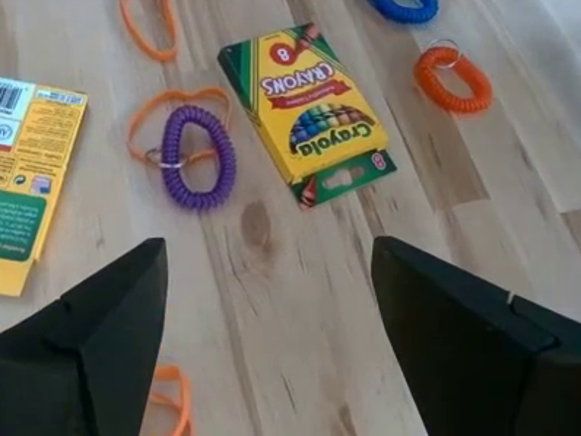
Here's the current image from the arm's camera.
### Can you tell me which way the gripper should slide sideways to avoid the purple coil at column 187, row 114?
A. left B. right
B

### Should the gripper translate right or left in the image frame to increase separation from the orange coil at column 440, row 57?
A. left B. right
A

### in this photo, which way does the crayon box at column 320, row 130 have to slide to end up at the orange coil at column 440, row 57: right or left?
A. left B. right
B

